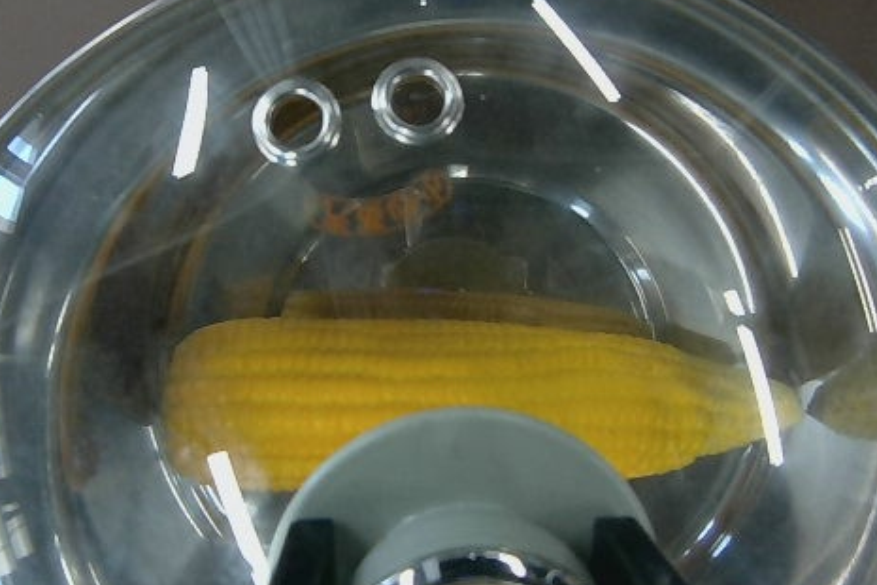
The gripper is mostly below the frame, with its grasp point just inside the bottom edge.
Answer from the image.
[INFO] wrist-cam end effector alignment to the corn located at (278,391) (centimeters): left 4.4, up 1.3
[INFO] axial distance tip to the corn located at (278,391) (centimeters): 7.0
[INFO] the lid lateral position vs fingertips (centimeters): right 8.2
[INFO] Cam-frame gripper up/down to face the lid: up
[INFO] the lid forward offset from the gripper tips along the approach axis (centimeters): 6.4
